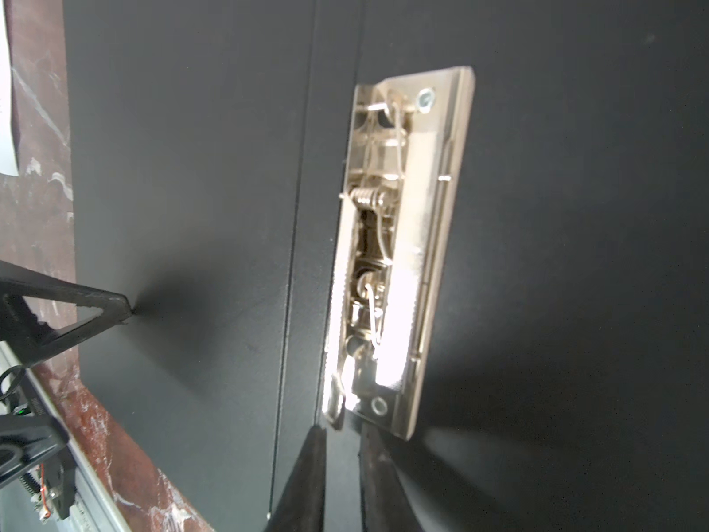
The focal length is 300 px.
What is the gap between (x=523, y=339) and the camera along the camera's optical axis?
0.081m

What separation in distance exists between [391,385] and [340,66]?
0.322 feet

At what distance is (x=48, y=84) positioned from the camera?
9.47 inches

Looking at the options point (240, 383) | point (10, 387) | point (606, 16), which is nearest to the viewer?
point (606, 16)

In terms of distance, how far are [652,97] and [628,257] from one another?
0.031 meters

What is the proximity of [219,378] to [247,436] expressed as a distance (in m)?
0.030

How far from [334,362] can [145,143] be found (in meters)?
0.159

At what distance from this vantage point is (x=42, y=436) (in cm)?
11.4

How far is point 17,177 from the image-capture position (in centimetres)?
31.1

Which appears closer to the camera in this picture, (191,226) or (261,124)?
(261,124)

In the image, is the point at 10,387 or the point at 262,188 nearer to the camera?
the point at 262,188

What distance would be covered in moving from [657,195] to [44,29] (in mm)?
399

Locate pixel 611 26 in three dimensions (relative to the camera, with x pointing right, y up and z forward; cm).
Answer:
(5.5, 4.8, 6.8)

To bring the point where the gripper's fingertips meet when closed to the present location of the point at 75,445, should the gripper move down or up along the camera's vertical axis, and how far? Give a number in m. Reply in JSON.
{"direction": "down", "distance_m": 0.116}

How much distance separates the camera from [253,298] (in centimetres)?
12.9

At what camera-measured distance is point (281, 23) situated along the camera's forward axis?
0.356 feet

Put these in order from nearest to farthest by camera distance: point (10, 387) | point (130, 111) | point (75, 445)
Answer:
point (130, 111)
point (75, 445)
point (10, 387)

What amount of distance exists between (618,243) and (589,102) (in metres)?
0.030

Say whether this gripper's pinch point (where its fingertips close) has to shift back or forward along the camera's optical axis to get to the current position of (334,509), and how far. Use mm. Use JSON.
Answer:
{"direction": "forward", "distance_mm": 21}

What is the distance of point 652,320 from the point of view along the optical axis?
0.069 meters

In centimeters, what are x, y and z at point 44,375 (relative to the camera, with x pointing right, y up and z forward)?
(-35.5, -11.7, 32.3)

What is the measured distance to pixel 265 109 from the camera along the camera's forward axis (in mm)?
116

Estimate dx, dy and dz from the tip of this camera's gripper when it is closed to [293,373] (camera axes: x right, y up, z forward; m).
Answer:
(-0.019, 0.010, 0.027)

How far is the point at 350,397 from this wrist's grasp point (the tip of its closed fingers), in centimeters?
1.3

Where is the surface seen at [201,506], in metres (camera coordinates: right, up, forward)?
(-0.088, -0.130, 0.168)

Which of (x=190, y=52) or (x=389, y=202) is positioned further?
(x=190, y=52)

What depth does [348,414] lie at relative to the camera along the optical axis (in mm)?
105
